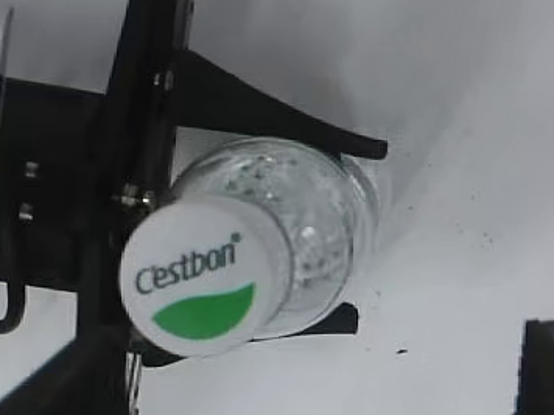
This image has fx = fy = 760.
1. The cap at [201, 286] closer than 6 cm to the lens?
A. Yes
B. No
B
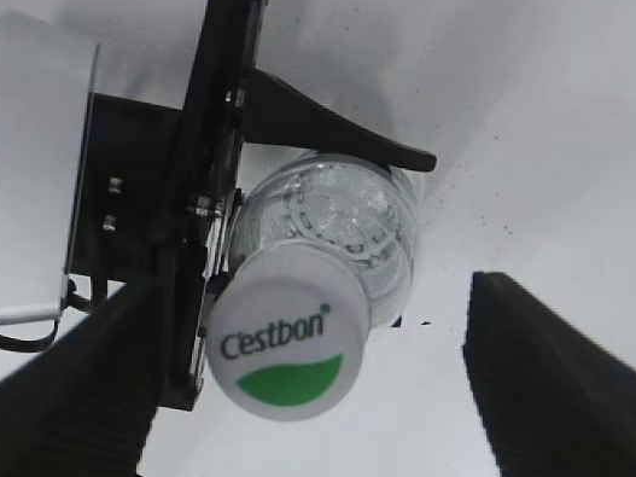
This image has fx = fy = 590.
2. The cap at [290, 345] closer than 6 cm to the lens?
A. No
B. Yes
A
